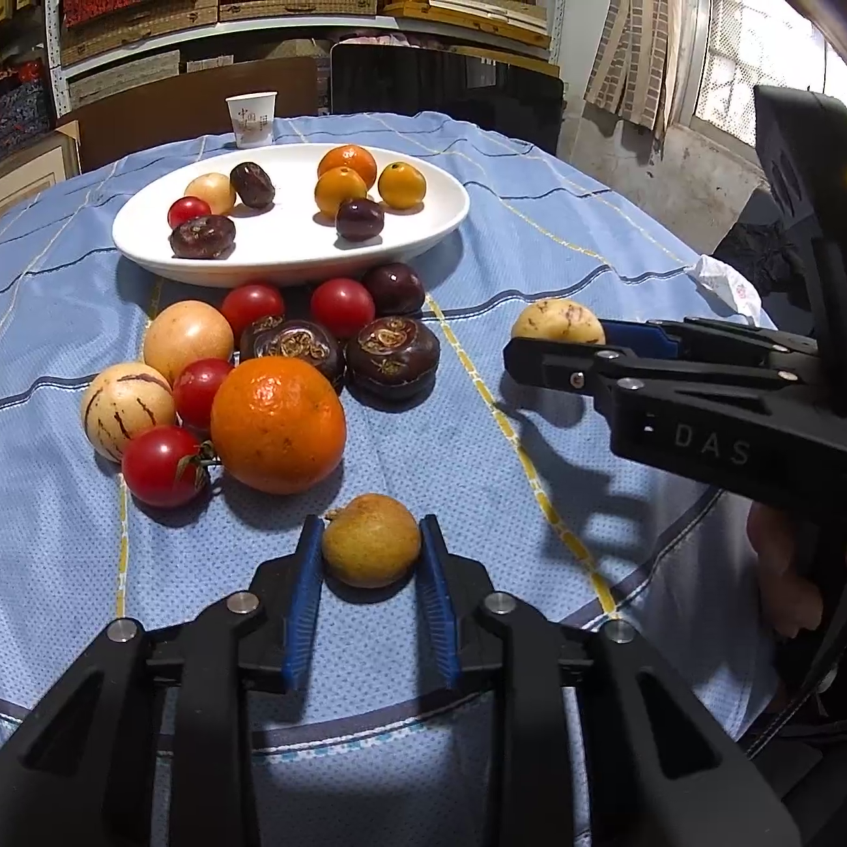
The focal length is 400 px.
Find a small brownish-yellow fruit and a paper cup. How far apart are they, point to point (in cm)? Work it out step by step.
Small brownish-yellow fruit: at (371, 539), depth ≈ 10.7 cm
Paper cup: at (251, 120), depth ≈ 41.6 cm
Gap across the image ≈ 48.7 cm
Depth gap = 41.6 - 10.7 = 30.9 cm
Distance = sqrt(gap across the image^2 + depth gap^2) = sqrt(48.7^2 + 30.9^2) = 57.7 cm
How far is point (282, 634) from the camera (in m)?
0.070
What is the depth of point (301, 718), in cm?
9.2
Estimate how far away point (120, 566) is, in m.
0.116
